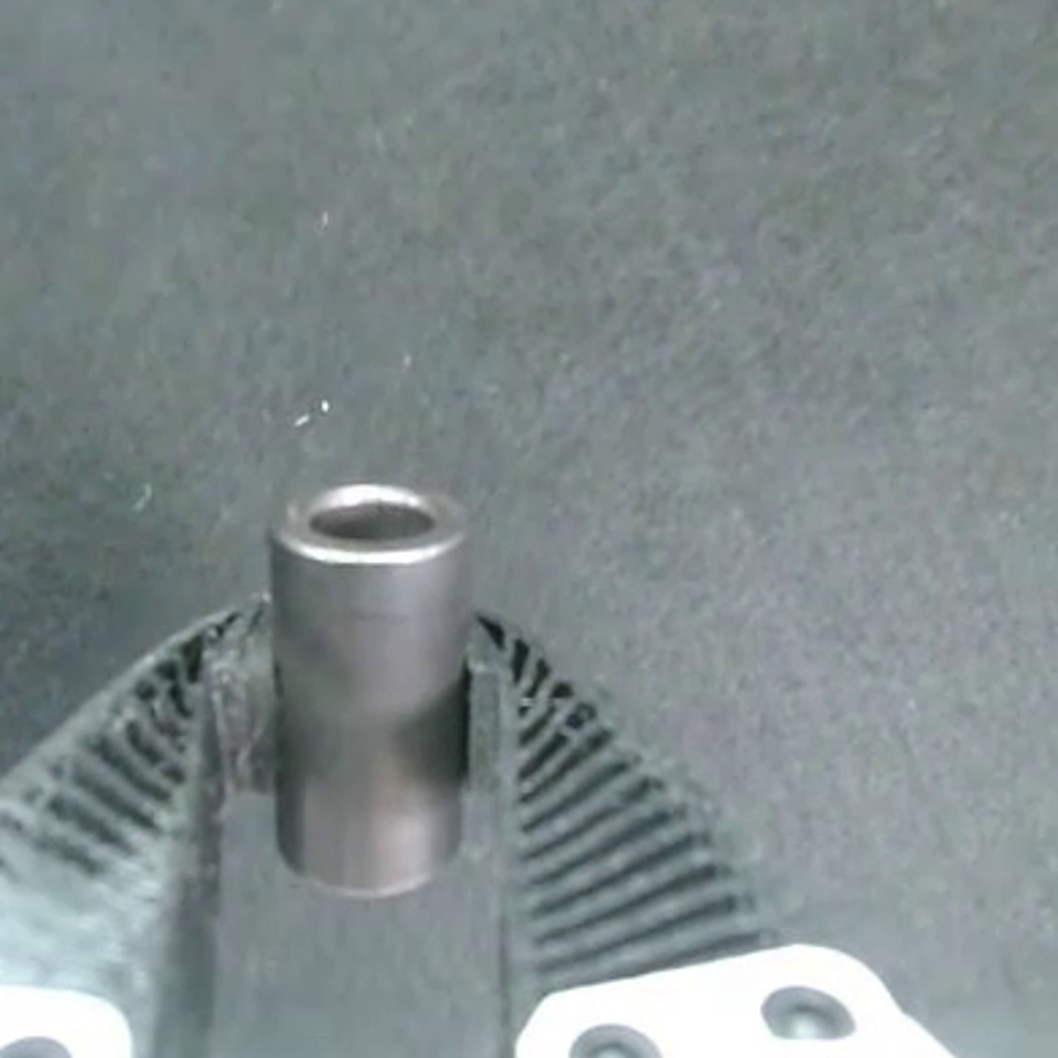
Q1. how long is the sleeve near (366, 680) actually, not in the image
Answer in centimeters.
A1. 4.1

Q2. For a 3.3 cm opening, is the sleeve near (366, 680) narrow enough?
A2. Yes.

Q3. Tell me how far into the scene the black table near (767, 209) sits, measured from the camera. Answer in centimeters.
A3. 18.5

